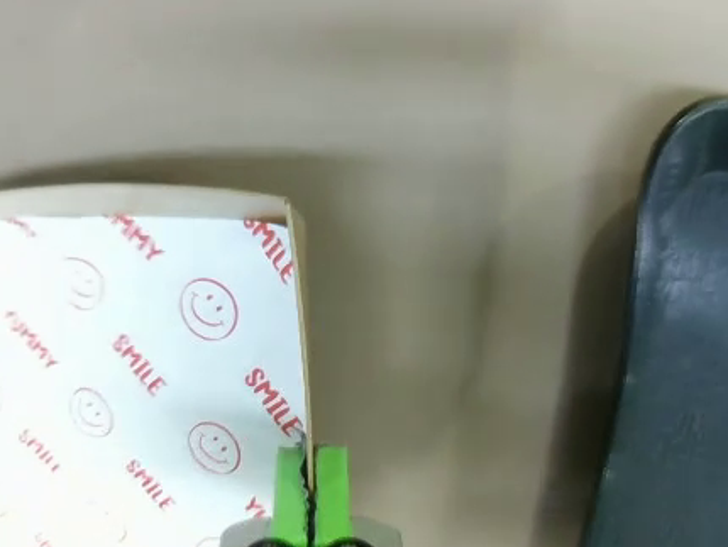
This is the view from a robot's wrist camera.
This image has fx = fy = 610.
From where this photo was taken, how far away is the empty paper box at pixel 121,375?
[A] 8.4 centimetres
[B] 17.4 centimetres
[B] 17.4 centimetres
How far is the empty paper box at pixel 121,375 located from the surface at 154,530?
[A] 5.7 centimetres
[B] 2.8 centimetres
[A] 5.7 centimetres
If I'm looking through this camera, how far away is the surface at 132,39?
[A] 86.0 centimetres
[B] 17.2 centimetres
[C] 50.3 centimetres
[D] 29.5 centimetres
[B] 17.2 centimetres
